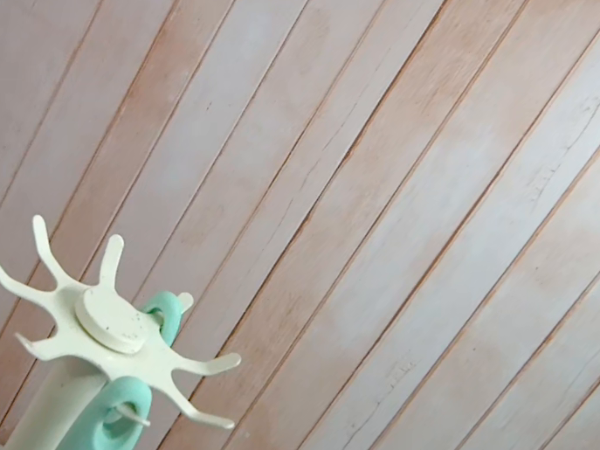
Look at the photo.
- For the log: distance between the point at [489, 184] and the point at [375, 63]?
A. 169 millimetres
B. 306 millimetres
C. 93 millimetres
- A
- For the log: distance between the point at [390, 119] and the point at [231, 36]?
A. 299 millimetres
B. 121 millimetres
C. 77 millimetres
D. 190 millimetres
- D
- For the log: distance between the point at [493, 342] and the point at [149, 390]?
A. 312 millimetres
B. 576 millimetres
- B
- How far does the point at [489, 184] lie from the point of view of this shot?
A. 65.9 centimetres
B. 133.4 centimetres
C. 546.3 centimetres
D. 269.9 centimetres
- A
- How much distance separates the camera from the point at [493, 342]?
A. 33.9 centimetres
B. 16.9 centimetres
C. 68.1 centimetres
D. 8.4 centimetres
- C
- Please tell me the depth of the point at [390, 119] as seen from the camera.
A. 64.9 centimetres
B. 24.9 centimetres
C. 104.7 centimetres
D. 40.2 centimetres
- A
